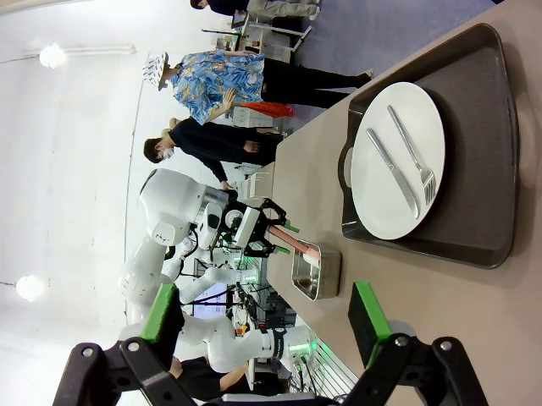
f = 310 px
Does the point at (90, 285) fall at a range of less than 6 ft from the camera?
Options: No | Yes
No
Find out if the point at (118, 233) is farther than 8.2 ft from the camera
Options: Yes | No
Yes
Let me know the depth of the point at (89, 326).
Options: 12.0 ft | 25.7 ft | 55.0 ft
12.0 ft
